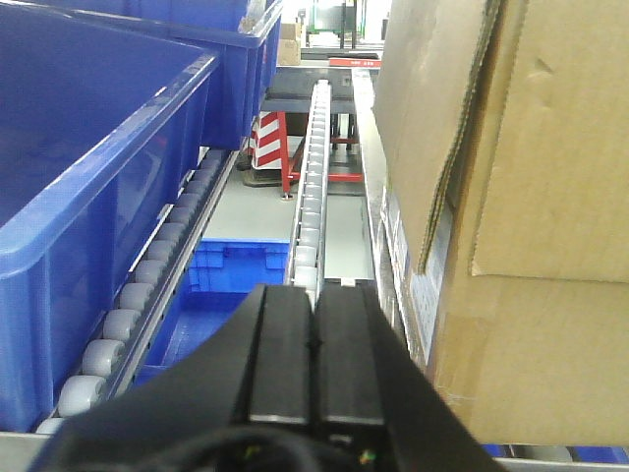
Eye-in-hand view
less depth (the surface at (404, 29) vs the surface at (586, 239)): surface at (586, 239)
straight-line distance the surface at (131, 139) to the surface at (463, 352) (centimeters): 26.0
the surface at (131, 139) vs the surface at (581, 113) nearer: surface at (581, 113)
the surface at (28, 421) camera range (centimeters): 31.2
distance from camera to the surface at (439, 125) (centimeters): 23.9
